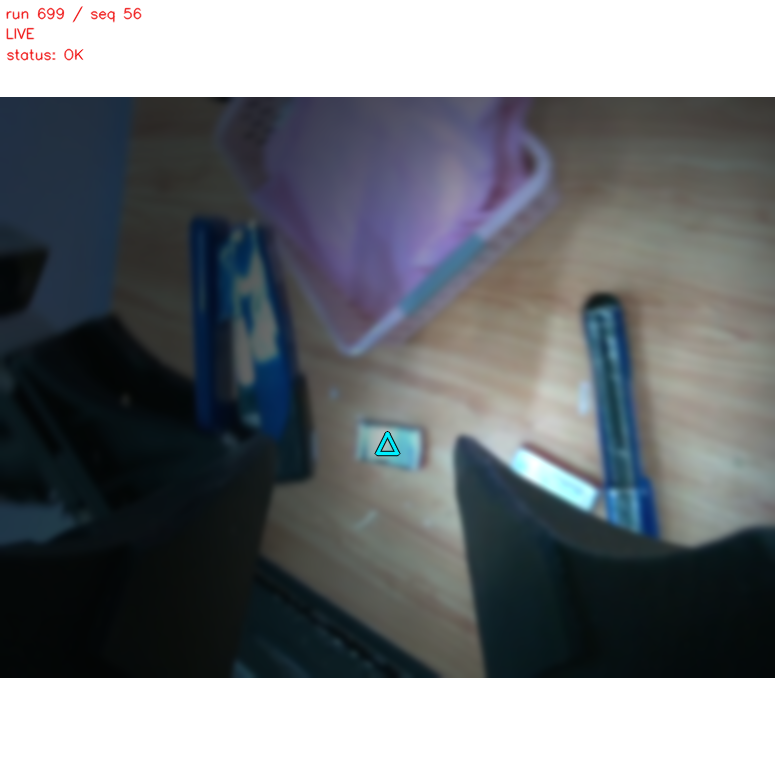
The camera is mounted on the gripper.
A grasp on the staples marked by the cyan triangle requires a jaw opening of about 0.040m.
